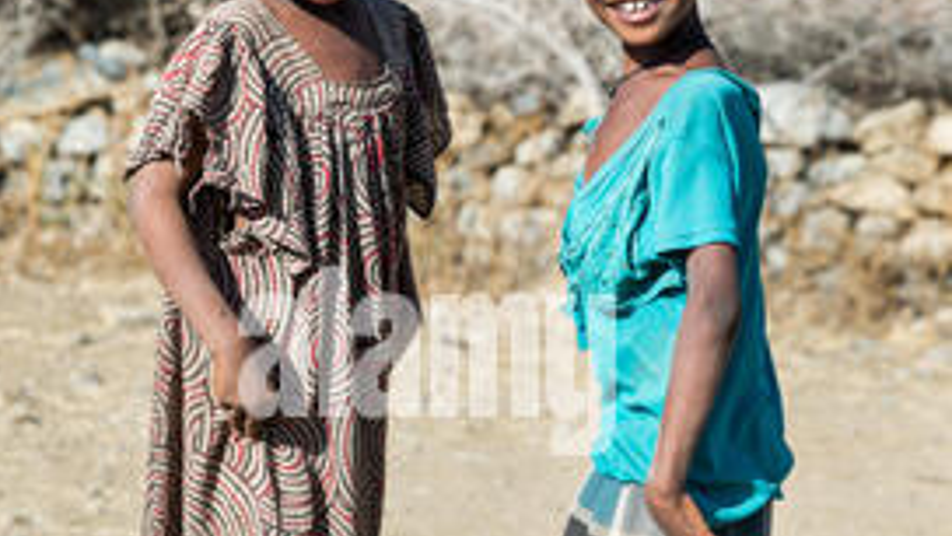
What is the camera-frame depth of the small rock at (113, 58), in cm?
787.1
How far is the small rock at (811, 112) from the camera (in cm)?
690.6
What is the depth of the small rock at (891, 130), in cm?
679.3
